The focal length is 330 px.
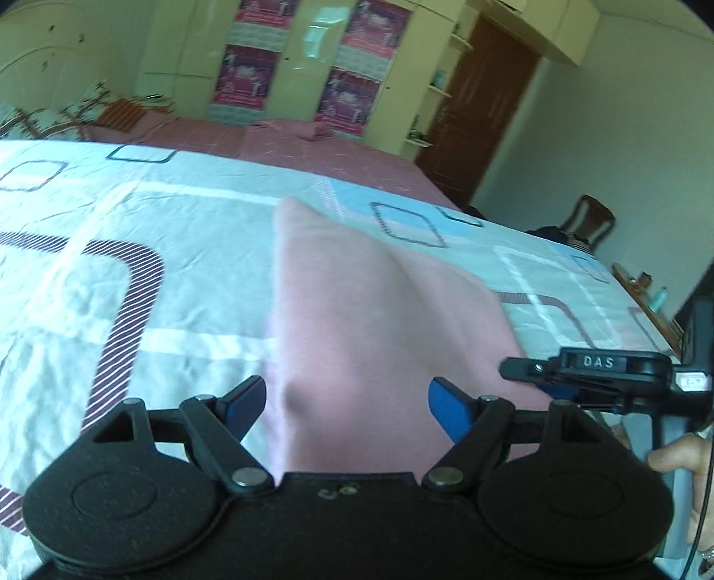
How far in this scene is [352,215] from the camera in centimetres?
43.1

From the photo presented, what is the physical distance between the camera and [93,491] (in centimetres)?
4.3

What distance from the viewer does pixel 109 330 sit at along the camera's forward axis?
7.20 inches

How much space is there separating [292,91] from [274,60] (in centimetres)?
27.4

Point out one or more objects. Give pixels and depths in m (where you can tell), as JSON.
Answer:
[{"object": "pink sweater", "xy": [357, 321]}, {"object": "posters", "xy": [241, 76], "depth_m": 1.776}]

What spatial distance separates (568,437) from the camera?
77 mm

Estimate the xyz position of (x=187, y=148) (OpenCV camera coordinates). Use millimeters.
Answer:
(-685, -657, 1178)

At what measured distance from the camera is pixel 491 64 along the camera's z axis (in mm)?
2306

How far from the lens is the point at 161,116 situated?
4.551 feet

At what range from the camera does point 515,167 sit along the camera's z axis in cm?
280.5

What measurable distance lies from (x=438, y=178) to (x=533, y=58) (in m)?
1.743

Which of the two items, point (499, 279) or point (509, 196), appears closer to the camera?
point (499, 279)

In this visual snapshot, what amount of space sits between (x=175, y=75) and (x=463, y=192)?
114.78 inches

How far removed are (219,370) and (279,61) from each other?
2.319 meters

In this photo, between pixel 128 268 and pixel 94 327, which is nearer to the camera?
pixel 94 327

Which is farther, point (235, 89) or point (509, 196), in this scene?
point (509, 196)

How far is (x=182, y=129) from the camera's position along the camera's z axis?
52.65 inches

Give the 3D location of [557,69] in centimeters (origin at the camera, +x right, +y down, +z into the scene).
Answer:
(203.5, -229.1, 215.3)
